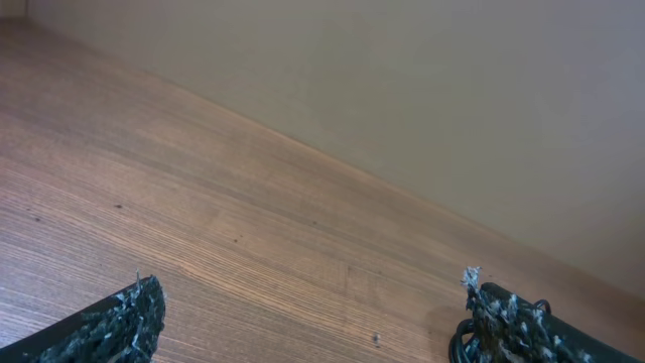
<question>what depth is the point at (336, 292) at
Reply in plain English.</question>
<answer>From the look of it, the point at (336, 292) is 346 mm from the camera.</answer>
<question>Which is further off, the point at (396, 208) or the point at (81, 201)? Reply in plain English.</question>
<answer>As for the point at (396, 208) and the point at (81, 201), the farther away is the point at (396, 208).</answer>
<question>For this image, determine the depth of the point at (586, 70). Reply in plain English.</question>
<answer>The scene depth at the point at (586, 70) is 524 mm.</answer>
<question>Camera distance of the point at (169, 153)? Reply in plain English.</question>
<answer>The camera is separated from the point at (169, 153) by 416 mm.</answer>
<question>Estimate how far from the lens the point at (363, 285) is. Reply in plain English.</question>
<answer>Seen from the camera, the point at (363, 285) lies at a depth of 374 mm.</answer>
<question>How far into the scene is the point at (315, 333), counting from the camera? Reply in plain English.</question>
<answer>From where the picture was taken, the point at (315, 333) is about 294 mm away.</answer>
<question>Distance from the point at (315, 333) to the point at (586, 70)? Reply in plain English.</question>
<answer>The Euclidean distance from the point at (586, 70) to the point at (315, 333) measures 584 mm.</answer>
